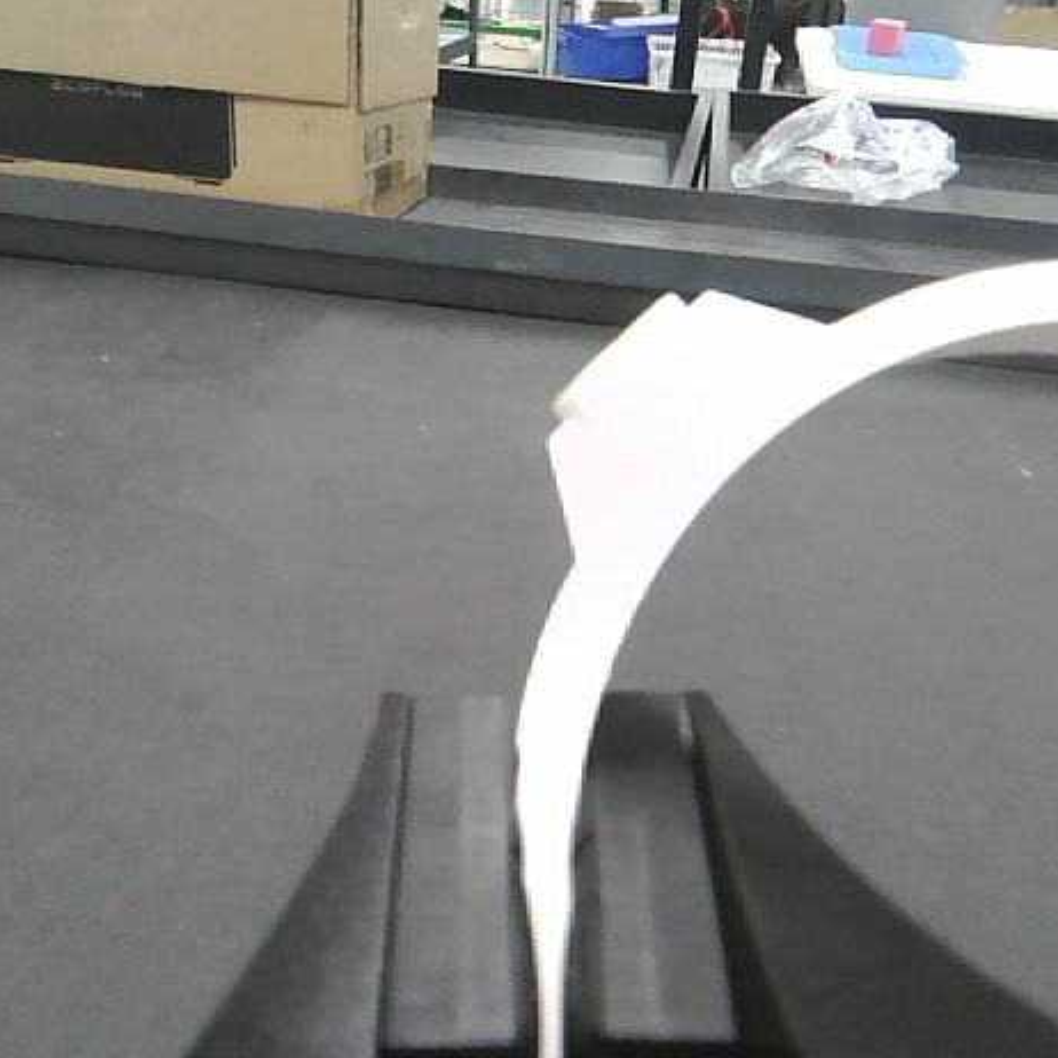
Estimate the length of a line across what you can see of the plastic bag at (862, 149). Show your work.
Physical size ≈ 27.6 cm
Edges: (761, 137), (954, 160)
Size in the image = √((954 − 761)² + (160 − 137)²) = 194 px
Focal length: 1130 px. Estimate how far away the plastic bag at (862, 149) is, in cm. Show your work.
Depth = focal length × physical size ÷ size in the image = 1130 × 27.6 ÷ 194 = 160.8 cm
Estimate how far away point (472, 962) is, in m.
0.080
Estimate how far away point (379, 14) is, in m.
1.013
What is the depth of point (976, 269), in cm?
113.5
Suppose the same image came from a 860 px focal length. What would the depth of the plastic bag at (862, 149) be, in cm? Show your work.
Depth = focal length × physical size ÷ size in the image = 860 × 27.6 ÷ 194 = 122.4 cm
